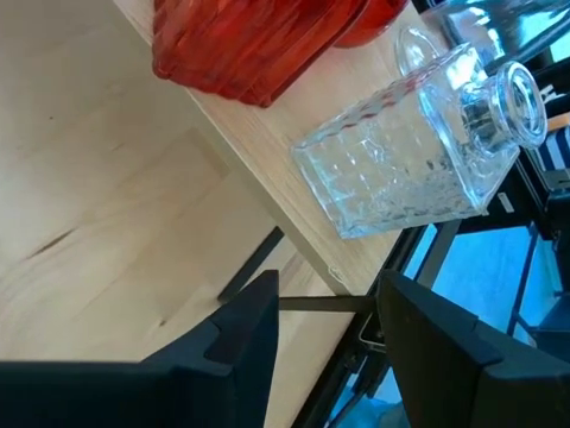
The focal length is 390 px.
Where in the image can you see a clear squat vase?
(413, 155)

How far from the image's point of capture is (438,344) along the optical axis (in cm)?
7.0

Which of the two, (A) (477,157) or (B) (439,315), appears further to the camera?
(A) (477,157)

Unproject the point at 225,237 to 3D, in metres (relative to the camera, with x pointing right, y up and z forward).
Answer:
(-0.048, -0.019, 0.309)

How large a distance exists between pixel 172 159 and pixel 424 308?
25.1cm

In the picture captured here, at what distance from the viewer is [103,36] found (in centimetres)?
27.9

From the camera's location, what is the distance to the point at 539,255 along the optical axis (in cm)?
266.0

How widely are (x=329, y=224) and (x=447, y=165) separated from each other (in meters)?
0.065

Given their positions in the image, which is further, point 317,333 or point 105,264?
point 317,333

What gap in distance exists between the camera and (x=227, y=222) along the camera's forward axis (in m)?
0.312

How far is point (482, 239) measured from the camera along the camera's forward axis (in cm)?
220.9

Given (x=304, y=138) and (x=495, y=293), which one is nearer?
(x=304, y=138)

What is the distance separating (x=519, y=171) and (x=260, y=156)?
0.614m

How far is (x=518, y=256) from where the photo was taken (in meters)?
2.467

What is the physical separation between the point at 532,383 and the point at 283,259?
0.294 m

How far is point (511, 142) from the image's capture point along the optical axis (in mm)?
127

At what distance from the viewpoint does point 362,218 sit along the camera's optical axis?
169 mm

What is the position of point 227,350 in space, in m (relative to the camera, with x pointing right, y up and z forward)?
(-0.009, -0.022, 0.062)
